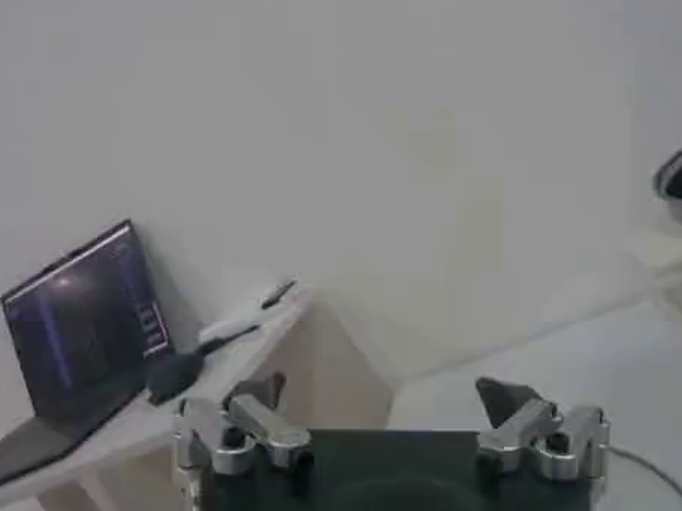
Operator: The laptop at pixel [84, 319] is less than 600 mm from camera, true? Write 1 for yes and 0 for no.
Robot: 0
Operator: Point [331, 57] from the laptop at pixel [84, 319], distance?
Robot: 620 mm.
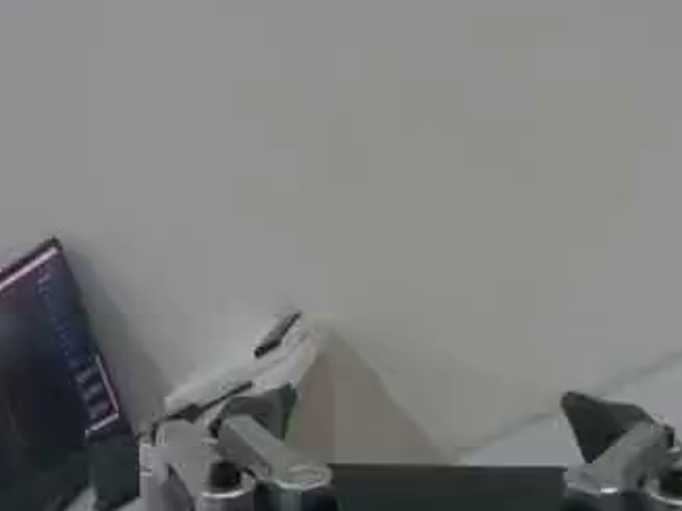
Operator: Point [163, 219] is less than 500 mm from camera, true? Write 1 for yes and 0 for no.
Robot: 0
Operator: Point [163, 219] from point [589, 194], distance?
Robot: 465 mm.
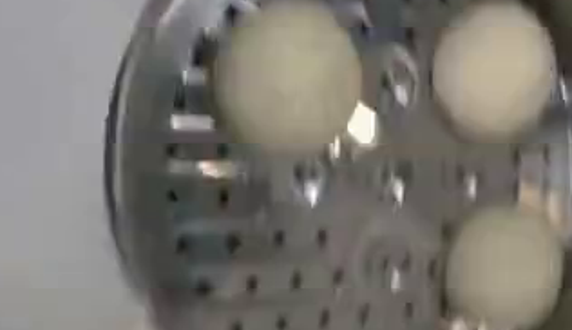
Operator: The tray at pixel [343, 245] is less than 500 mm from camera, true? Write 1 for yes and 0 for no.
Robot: 1
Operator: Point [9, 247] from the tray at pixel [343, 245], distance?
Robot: 231 mm.
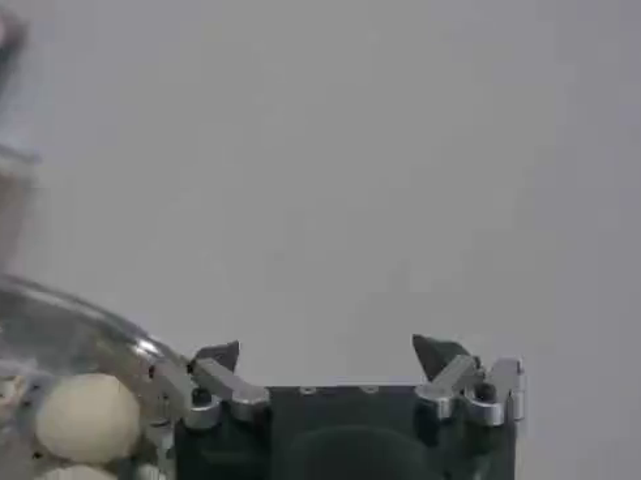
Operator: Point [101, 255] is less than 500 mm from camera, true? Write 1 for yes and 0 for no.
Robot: 0
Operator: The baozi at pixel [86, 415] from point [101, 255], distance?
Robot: 431 mm.
